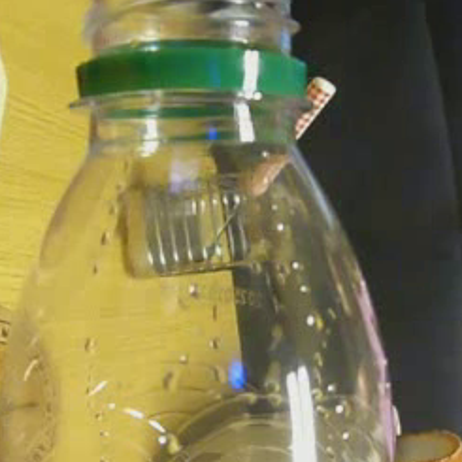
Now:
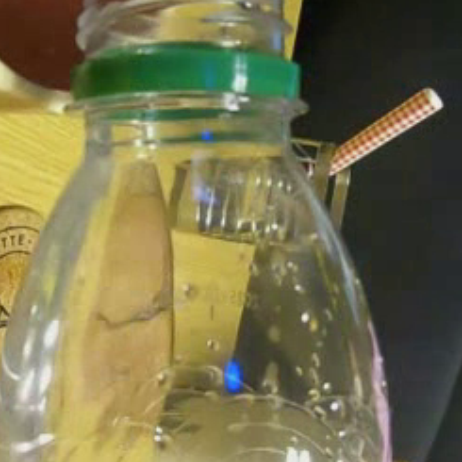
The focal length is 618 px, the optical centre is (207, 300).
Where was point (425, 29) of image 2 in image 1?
[312, 16]
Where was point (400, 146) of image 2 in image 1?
[331, 133]
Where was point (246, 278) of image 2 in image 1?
moved
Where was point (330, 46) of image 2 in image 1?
hidden
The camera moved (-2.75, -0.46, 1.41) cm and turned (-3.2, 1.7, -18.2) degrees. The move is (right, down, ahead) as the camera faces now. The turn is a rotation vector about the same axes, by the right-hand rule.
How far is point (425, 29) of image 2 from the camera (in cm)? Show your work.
Same point in image 1: (312, 16)
Lens distortion: too large to triangulate
Depth by eye ≈ 60.5 cm
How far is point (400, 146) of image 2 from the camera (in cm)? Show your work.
Same point in image 1: (331, 133)
Lens distortion: too large to triangulate
Depth by eye ≈ 61.9 cm
